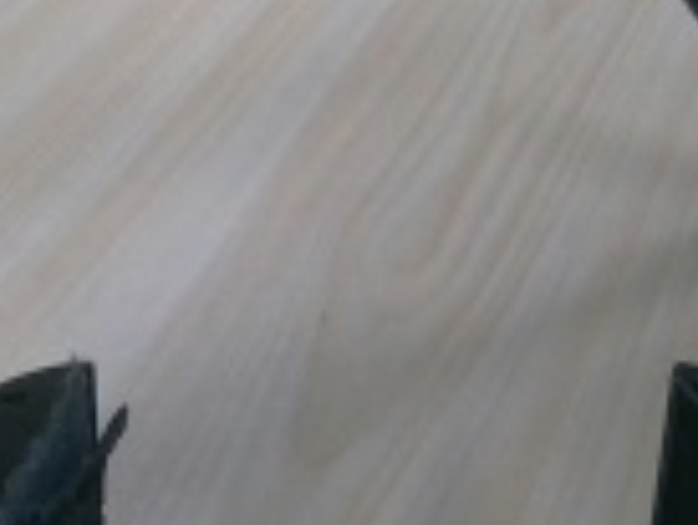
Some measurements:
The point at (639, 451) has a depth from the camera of 195 millimeters.
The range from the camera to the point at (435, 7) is 291 millimeters.
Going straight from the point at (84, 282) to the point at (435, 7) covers 127 millimeters.
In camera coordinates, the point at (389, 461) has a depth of 189 millimeters.
